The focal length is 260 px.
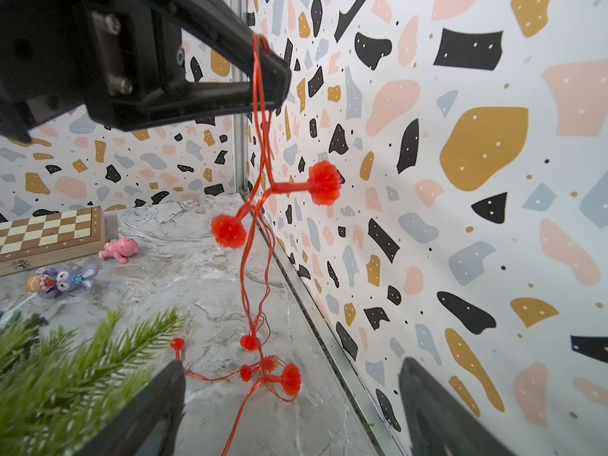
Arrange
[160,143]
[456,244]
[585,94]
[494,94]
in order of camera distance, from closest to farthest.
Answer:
[585,94], [494,94], [456,244], [160,143]

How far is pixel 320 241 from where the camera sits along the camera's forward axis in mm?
449

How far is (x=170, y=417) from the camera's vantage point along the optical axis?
0.268 ft

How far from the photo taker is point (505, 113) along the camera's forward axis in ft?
0.622

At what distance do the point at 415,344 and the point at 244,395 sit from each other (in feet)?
0.745

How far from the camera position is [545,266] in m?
0.184

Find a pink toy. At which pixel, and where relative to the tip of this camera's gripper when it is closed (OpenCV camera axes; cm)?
(119, 250), offset (-35.1, -1.0, 37.9)

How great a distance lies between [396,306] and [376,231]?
0.086 meters

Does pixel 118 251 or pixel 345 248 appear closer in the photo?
pixel 345 248

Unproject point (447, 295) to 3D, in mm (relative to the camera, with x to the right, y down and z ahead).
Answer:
(137, 60, 251)

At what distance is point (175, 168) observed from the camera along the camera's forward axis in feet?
2.239

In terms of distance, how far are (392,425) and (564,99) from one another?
1.215 ft

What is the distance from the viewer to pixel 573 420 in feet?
0.604

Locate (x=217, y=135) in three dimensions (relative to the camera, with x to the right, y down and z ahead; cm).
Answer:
(-23.9, -23.7, 68.9)

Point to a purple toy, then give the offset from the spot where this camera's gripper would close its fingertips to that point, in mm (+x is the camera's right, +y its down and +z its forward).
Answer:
[60, 280], offset (-394, 30, 305)

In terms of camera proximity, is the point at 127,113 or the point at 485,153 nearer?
the point at 127,113

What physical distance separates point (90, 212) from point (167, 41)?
23.55 inches

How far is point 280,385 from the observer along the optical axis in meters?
0.354

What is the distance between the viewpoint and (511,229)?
198mm

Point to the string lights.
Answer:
[274,188]
